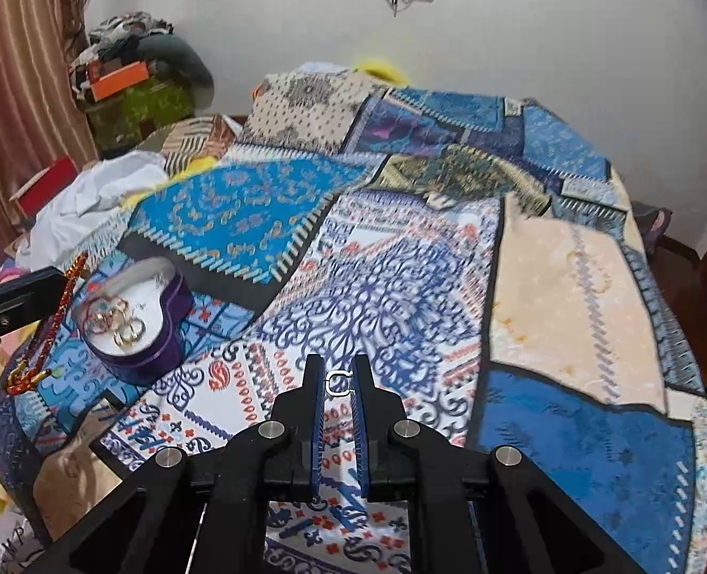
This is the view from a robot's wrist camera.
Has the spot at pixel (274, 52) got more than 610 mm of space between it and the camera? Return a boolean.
True
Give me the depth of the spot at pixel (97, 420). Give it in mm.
About 158 mm from the camera.
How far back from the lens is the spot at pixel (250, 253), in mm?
286 mm.
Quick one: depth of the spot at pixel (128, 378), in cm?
It's about 18.3 cm away.
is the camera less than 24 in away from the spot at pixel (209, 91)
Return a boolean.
False
